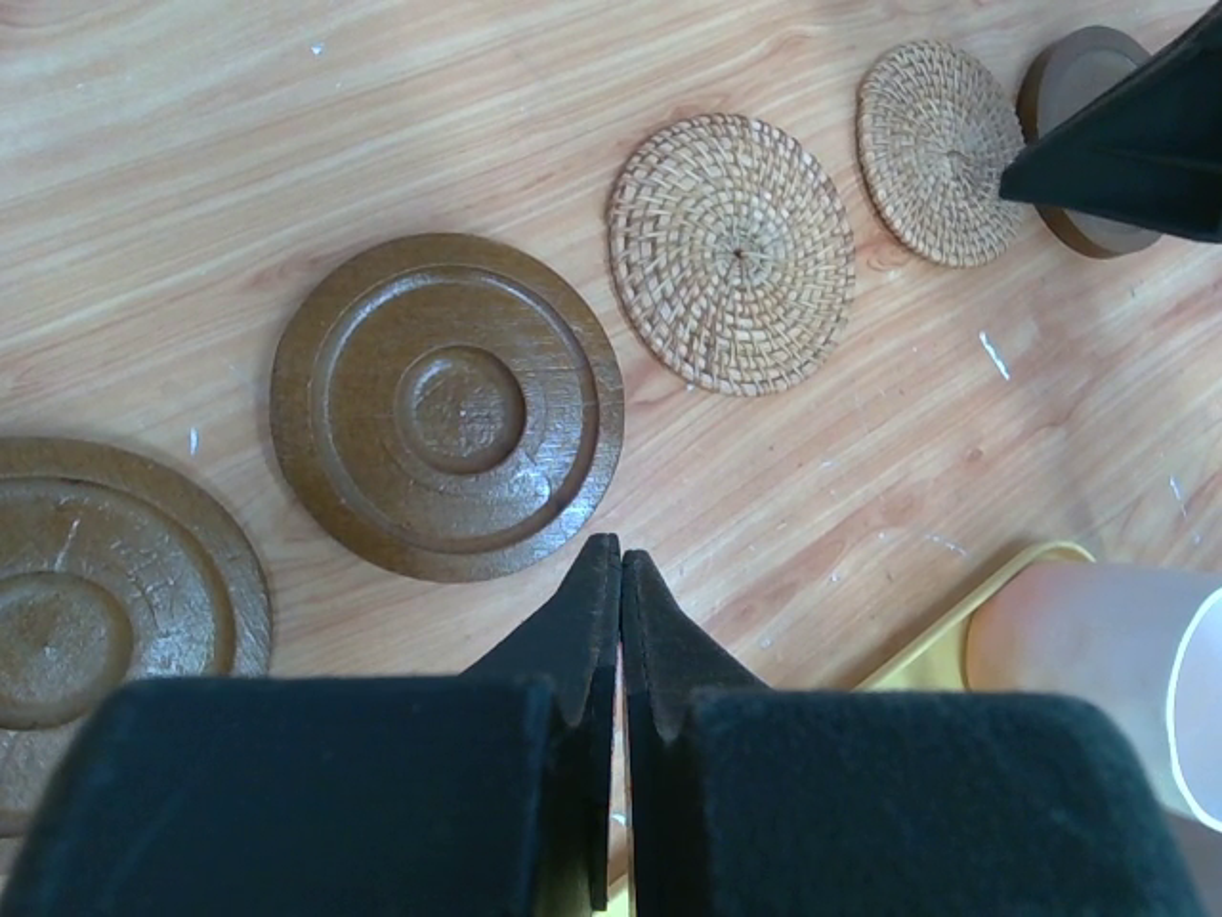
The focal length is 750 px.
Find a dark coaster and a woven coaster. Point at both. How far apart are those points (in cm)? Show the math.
Dark coaster: pixel (447, 386), depth: about 23.5 cm
Woven coaster: pixel (728, 220), depth: about 27.8 cm
Difference in the image plane: about 11.6 cm
Depth difference = 27.8 - 23.5 = 4.3 cm
Total distance = sqrt(difference in the image plane^2 + depth difference^2) = sqrt(11.6^2 + 4.3^2) = 12.4 cm
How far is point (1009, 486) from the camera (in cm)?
33.8
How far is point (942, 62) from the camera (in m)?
0.328
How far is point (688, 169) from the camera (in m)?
0.272
